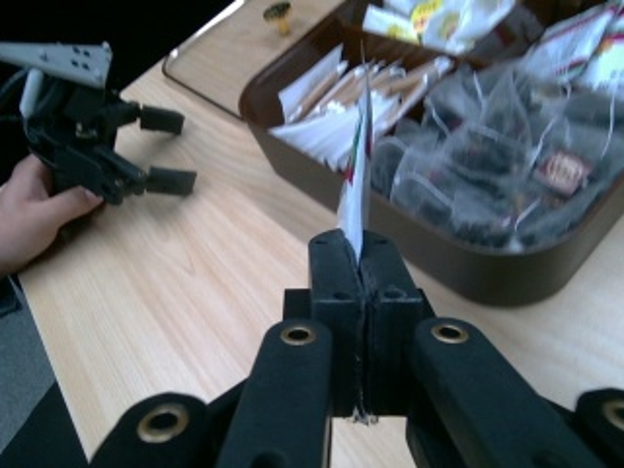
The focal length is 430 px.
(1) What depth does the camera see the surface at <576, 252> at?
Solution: 0.203 m
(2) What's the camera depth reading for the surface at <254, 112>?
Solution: 0.320 m
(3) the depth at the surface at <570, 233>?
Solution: 0.185 m
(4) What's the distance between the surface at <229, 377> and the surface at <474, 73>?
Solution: 0.257 m
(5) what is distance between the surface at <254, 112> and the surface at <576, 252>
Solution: 0.230 m
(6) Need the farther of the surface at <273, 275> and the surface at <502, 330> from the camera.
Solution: the surface at <273, 275>
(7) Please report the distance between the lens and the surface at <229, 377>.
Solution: 0.265 m
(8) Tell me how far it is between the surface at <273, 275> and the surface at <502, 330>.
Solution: 0.149 m
